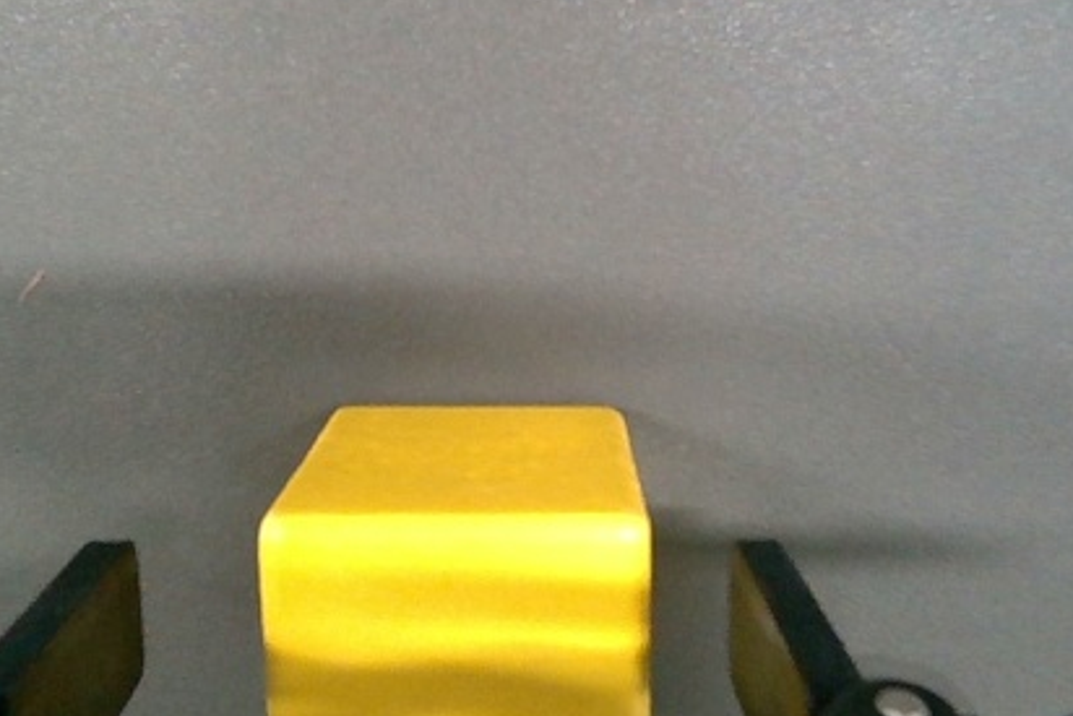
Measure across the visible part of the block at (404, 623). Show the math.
True size ≈ 4.5 cm
Edge pixels: (261, 623), (649, 623)
Apparent size = 649 − 261 = 388 px
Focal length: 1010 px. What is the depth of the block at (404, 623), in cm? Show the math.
Depth = focal length × true size ÷ apparent size = 1010 × 4.5 ÷ 388 = 11.7 cm
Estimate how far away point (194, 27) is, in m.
0.170
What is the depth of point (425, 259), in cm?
17.2
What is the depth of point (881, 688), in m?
0.107
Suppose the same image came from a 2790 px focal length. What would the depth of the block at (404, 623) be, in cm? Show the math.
Depth = focal length × true size ÷ apparent size = 2790 × 4.5 ÷ 388 = 32.4 cm
